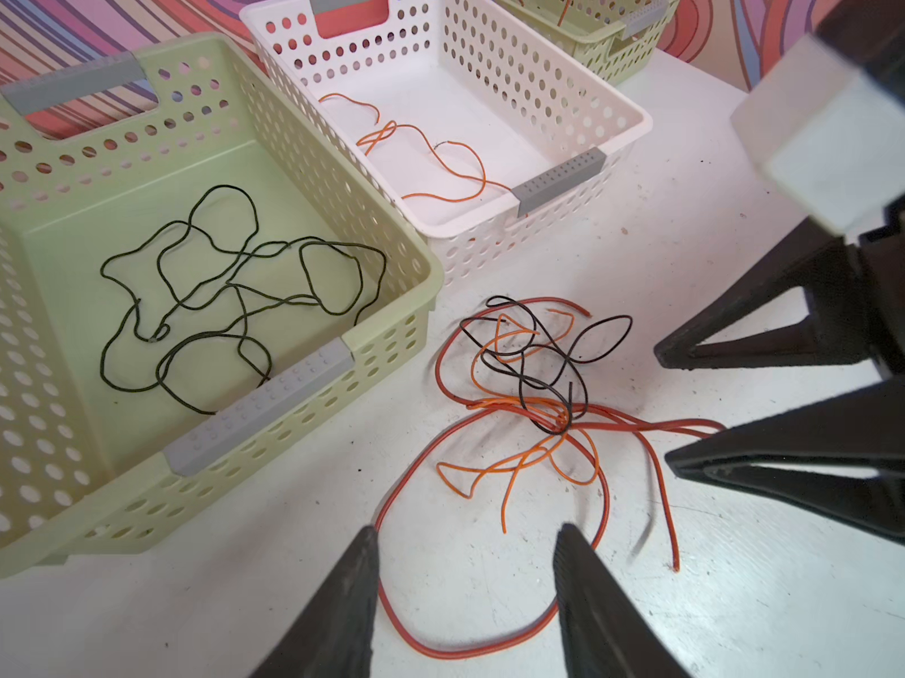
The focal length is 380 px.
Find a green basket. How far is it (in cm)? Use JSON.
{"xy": [70, 467], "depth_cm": 19.4}
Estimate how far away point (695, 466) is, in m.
0.147
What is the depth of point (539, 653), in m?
0.195
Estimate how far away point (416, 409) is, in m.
0.252
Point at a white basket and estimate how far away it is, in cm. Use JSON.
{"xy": [455, 69], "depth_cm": 43.0}
